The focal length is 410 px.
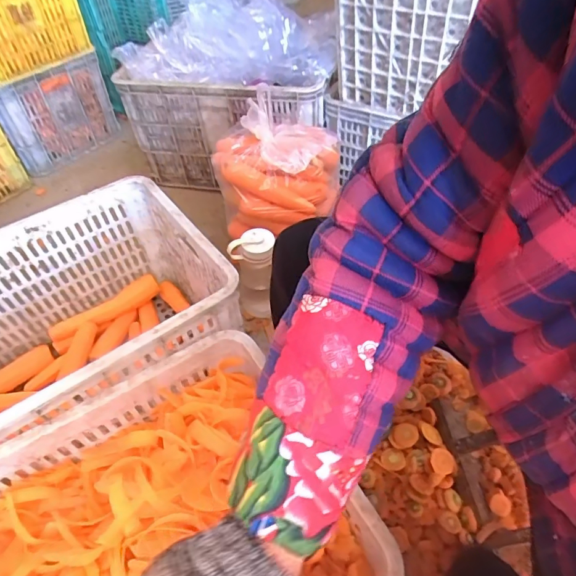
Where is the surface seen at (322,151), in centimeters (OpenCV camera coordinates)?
(6.9, -27.6, 83.9)

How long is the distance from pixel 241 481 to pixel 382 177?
8.06 inches

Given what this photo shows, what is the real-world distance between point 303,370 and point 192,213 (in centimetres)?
107.8

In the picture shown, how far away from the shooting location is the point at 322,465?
246 millimetres

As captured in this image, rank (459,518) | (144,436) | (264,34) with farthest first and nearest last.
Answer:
(264,34)
(459,518)
(144,436)

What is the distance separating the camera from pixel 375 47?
83.0 centimetres

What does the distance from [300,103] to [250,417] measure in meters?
0.728

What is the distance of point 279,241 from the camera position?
47.8cm

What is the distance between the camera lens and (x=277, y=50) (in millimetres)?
922

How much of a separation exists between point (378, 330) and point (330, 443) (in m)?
0.074

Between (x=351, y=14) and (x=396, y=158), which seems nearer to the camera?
(x=396, y=158)

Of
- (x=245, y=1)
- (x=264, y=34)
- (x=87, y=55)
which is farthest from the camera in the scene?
(x=87, y=55)

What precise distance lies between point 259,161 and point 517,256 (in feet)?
2.218

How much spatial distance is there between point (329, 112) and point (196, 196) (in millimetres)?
455

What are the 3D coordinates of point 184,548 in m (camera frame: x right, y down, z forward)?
(-0.061, 0.153, 0.243)

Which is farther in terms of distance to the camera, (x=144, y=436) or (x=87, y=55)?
(x=87, y=55)

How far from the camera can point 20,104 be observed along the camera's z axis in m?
1.114

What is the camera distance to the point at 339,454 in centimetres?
24.9

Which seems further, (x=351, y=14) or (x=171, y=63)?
(x=171, y=63)

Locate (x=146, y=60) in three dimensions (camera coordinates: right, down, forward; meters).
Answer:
(-0.337, -0.540, 0.987)

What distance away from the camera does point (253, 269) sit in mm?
809

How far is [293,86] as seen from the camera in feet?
3.090

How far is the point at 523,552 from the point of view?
2.001 feet
